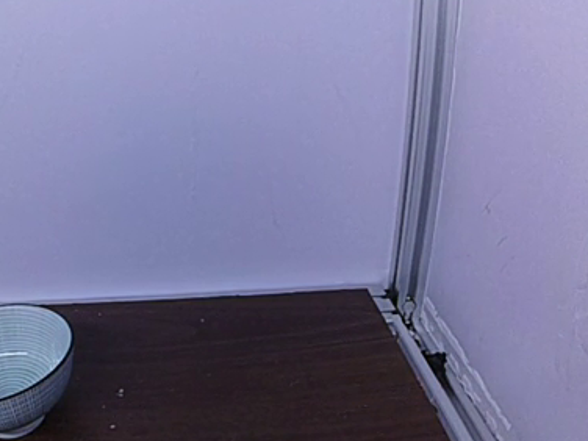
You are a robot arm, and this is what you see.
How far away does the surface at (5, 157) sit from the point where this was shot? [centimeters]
42.9 cm
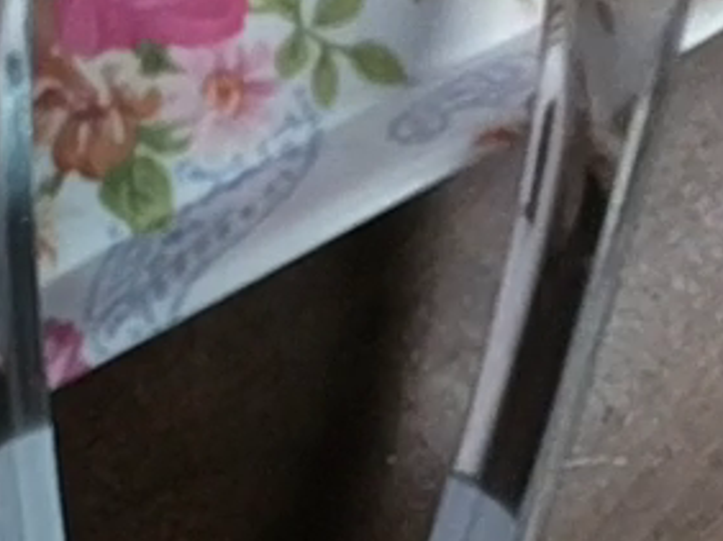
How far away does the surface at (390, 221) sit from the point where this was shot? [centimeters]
10.3 cm
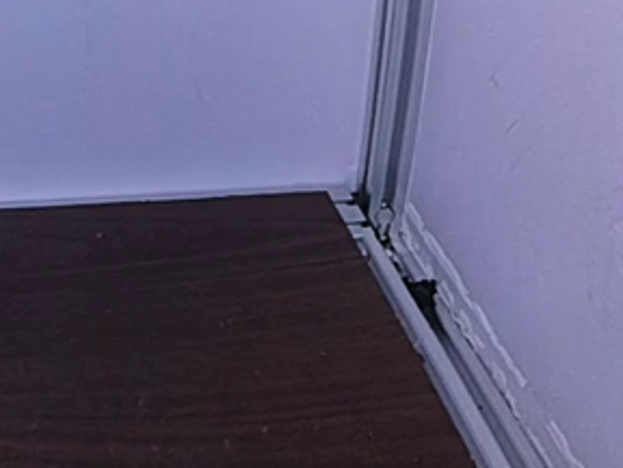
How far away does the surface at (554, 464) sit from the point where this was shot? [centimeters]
36.3 cm
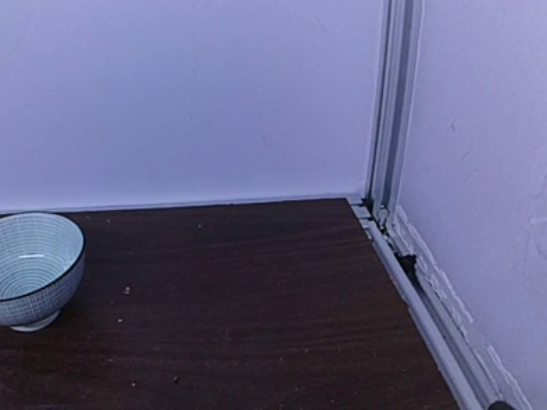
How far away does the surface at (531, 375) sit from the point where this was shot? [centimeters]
29.5 cm
